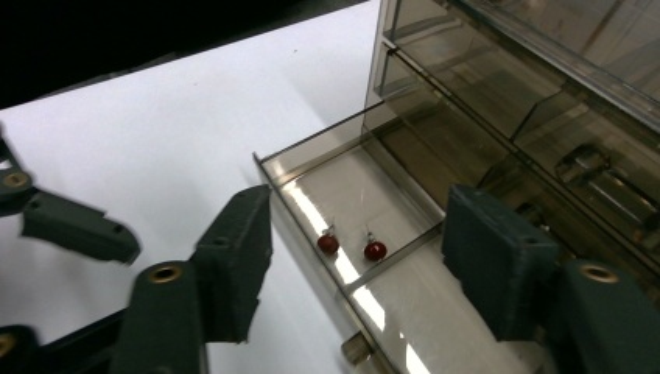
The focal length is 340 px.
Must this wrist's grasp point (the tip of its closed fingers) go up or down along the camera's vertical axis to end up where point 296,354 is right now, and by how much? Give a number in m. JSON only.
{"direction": "down", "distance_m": 0.068}

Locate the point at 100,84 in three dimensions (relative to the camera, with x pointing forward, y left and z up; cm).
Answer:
(24.3, 16.6, 7.4)

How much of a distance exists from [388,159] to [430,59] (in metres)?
0.075

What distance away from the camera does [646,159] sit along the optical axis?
8.9 centimetres

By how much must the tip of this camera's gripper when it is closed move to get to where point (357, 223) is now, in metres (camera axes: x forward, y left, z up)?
(0.073, -0.006, -0.014)

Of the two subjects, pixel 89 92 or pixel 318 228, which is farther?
pixel 89 92

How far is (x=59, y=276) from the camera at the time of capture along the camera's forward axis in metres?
0.166

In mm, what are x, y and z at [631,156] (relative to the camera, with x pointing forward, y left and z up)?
(92, -83, 8)

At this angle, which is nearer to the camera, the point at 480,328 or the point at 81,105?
the point at 480,328

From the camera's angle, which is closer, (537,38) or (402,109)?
(537,38)

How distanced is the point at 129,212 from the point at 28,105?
0.416 feet

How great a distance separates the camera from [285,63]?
0.263m

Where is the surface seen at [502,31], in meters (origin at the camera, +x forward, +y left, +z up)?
(0.110, -0.057, 0.051)

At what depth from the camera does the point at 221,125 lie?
225 millimetres

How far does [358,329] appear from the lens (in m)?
0.155

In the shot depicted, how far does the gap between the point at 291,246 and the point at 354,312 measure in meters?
0.054

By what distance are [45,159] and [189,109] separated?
0.293ft

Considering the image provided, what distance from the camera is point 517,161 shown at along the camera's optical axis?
0.125m

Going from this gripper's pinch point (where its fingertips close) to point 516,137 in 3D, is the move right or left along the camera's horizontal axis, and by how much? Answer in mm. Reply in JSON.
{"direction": "right", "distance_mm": 59}

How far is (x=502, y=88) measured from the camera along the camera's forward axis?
0.119m

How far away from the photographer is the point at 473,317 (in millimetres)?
158

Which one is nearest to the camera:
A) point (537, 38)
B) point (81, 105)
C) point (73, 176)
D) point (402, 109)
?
point (537, 38)

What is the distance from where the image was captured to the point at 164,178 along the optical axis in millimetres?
200

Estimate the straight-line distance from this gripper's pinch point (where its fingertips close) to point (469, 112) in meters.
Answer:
0.064

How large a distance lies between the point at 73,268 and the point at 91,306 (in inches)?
0.93

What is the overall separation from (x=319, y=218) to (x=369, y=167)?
0.046 m

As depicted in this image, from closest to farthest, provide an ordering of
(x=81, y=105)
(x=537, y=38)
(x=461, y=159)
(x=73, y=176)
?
(x=537, y=38) → (x=461, y=159) → (x=73, y=176) → (x=81, y=105)
